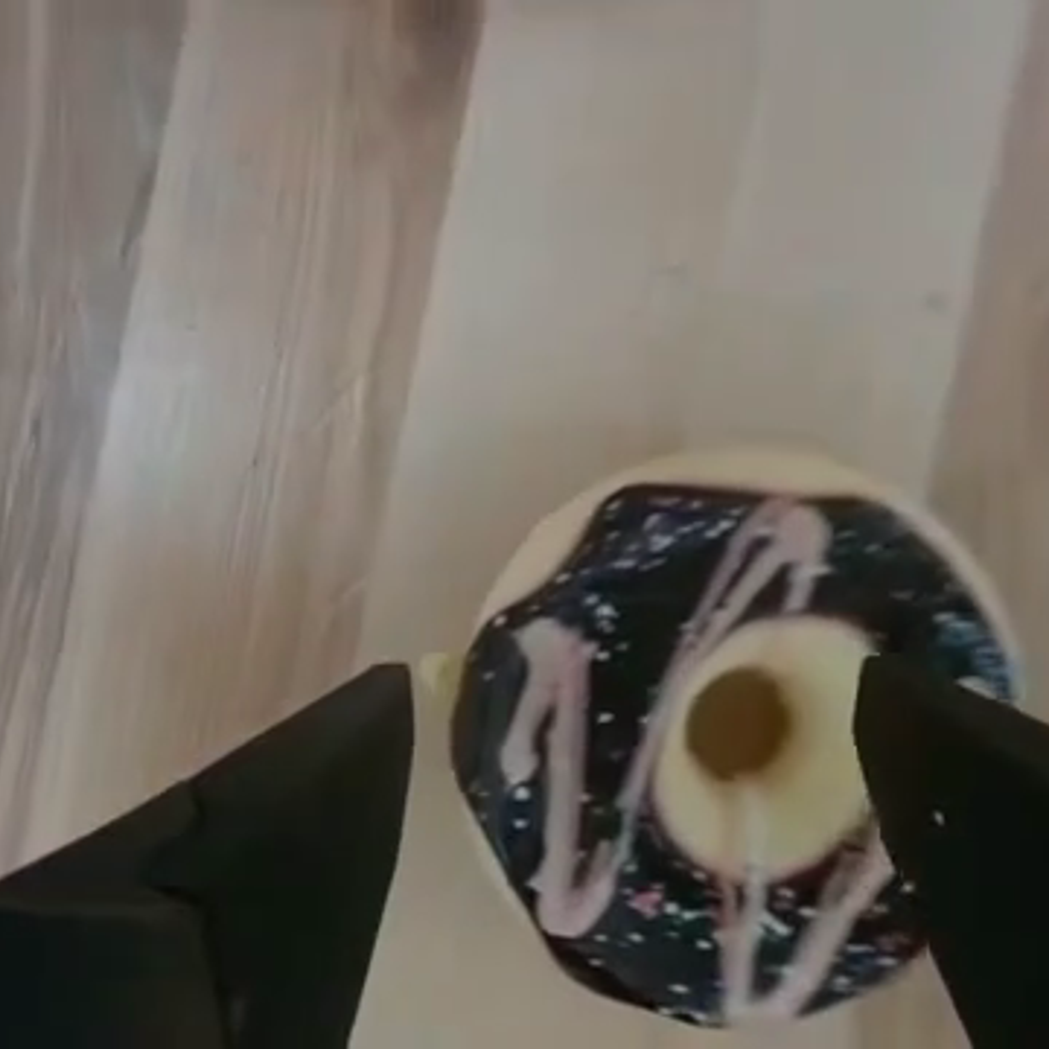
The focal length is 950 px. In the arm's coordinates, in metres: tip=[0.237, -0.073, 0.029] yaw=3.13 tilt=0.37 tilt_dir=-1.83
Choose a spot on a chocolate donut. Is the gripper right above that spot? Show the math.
Chocolate donut: at (724, 592)
Spot straight below the gripper: (627, 681)
Gap right in the image ≈ 0.013 m
Gap up in the image ≈ 0.011 m
Image right, in the arm's axes = (cos(yaw), sin(yaw)) = (cos(3.13), sin(3.13)) = (-1.000, 0.012)
Image up, in the arm's axes = (-sin(yaw), cos(yaw)) = (-0.012, -1.000)
Move = gap right × image right + gap up × image up = 0.013 × (-1.000, 0.012) + 0.011 × (-0.012, -1.000) = (-0.013, -0.011) m
New position = tip + move = (0.237, -0.073) + (-0.013, -0.011) = (0.224, -0.084) m
Length of the move = √((-0.013)² + (-0.011)²) = 0.017 m
Lined up (within 0.02 m)? 0.017 < 0.02, so yes
